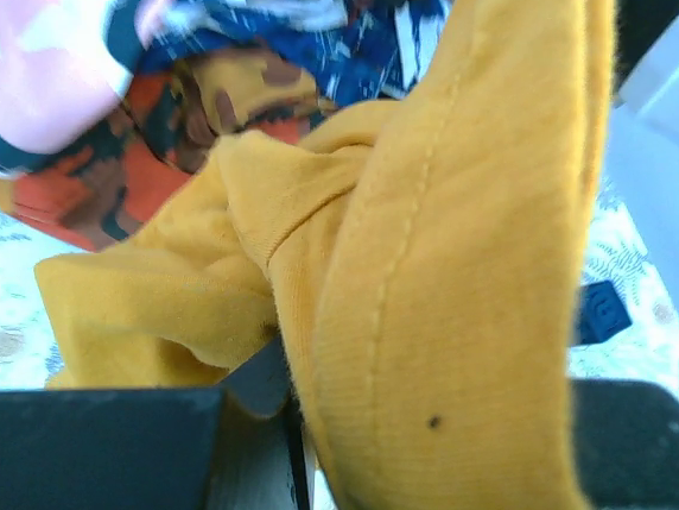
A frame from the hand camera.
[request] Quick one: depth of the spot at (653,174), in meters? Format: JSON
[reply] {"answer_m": 0.574}
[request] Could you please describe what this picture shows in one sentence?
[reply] A dark gripper is close to a raised piece of yellow fabric, with a pile of colourful patterned cloth behind it on a pale, patterned surface.
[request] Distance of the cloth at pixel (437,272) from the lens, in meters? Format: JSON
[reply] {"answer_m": 0.067}
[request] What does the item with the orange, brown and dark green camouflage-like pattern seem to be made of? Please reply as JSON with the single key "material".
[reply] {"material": "fabric"}
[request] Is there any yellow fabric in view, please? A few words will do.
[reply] Yes, there is.
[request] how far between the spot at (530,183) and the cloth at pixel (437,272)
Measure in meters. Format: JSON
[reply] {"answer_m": 0.018}
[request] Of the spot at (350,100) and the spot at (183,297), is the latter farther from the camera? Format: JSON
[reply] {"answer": false}
